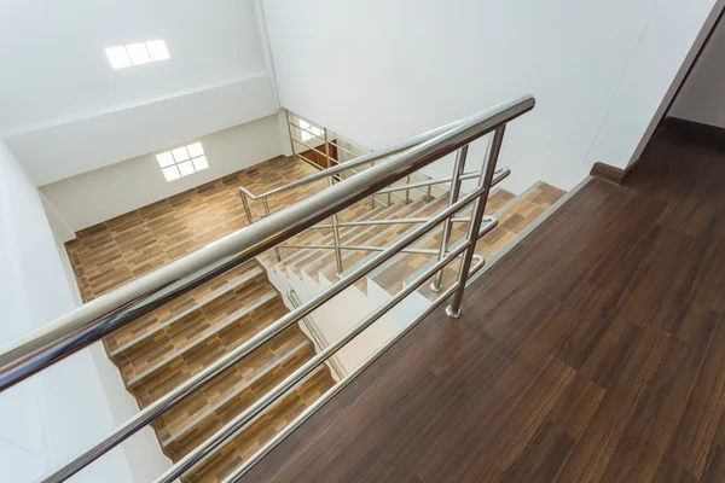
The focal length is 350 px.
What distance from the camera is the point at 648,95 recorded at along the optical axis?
189 centimetres

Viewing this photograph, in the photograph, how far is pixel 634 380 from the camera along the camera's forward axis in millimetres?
1135

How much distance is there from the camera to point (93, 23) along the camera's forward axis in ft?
14.2

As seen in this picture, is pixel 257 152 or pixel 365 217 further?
pixel 257 152

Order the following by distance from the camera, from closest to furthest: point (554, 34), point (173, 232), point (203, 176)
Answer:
point (554, 34)
point (173, 232)
point (203, 176)

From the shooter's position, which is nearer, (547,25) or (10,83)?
(547,25)

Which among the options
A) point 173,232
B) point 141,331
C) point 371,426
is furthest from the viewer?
point 173,232

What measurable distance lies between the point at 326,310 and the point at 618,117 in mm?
2543

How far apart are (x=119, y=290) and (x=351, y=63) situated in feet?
13.9

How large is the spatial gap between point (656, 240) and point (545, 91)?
125 cm

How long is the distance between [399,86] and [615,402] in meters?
3.29

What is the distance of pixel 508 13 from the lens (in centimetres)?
241

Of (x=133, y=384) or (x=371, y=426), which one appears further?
(x=133, y=384)

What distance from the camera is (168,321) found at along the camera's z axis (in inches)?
159

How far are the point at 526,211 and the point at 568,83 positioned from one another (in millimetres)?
854

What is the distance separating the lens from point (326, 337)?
3.57m

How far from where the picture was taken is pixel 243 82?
5.68m

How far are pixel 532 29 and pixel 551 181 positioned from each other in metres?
1.03

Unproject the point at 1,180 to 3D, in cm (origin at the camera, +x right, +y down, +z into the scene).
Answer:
(-316, -53, 308)

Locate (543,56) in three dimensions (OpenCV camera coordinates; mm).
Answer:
(1196, -1228, 2326)

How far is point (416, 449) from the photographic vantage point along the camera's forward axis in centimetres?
98

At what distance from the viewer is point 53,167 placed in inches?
183

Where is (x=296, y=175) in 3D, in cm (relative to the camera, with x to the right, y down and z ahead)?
(-122, -122, 648)
